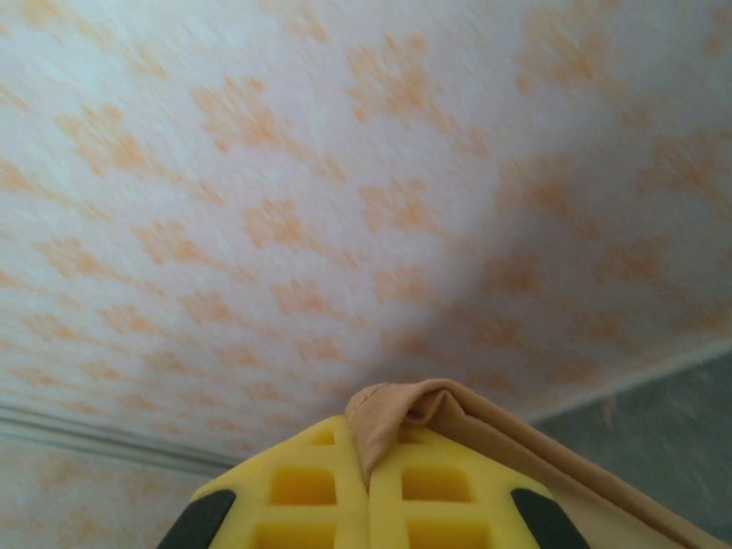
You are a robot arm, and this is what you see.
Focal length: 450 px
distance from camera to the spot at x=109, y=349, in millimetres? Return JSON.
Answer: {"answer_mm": 495}
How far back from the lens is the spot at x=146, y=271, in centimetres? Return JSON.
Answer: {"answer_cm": 38.6}
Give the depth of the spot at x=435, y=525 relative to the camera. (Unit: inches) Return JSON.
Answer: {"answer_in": 2.3}
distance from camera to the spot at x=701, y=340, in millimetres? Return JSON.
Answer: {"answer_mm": 427}
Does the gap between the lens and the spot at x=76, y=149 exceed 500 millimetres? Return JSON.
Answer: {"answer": false}
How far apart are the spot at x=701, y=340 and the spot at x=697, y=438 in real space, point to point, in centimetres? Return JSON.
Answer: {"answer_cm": 9.1}
